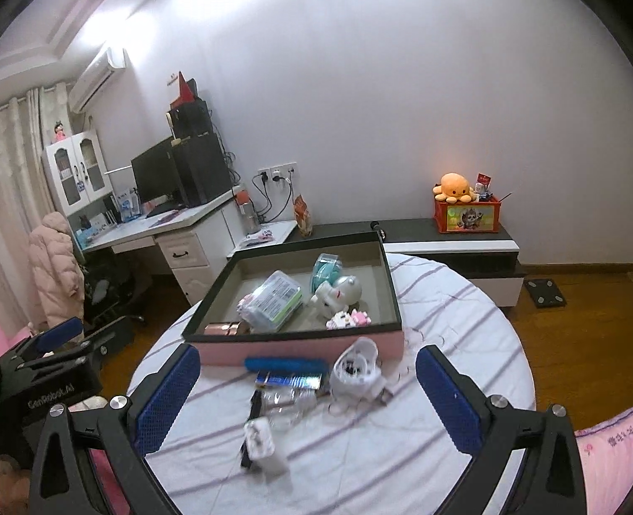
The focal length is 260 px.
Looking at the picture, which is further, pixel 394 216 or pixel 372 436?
pixel 394 216

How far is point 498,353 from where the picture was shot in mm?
236

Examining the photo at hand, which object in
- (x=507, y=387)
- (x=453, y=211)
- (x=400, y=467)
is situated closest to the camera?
(x=400, y=467)

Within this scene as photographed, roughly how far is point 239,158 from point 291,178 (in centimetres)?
35.6

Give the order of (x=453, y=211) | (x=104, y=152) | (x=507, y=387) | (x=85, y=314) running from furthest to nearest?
1. (x=104, y=152)
2. (x=85, y=314)
3. (x=453, y=211)
4. (x=507, y=387)

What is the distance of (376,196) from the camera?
53.75 inches

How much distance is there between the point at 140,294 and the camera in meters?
2.08

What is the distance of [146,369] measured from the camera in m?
0.32

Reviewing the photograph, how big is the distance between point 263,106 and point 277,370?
1.40 metres

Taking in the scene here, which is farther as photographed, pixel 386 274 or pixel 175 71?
pixel 175 71

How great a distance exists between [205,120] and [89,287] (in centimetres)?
142.5

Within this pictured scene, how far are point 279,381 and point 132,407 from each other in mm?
234

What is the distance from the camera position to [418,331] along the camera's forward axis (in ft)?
1.00

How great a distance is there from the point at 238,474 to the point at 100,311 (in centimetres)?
192.5

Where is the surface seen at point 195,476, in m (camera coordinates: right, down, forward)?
(-0.123, 0.222, 0.172)

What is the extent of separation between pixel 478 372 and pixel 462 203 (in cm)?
103.2

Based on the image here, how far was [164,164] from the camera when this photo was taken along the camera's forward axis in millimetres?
1377

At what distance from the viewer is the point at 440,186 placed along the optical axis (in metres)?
1.12

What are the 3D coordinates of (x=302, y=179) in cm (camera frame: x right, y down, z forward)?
(-7.6, -44.2, 142.4)

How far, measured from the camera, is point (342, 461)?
7.10 inches

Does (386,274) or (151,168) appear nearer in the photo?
(386,274)

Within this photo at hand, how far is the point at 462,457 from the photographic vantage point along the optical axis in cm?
15.1

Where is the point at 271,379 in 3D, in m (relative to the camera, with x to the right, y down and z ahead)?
(-0.052, 0.141, 0.272)
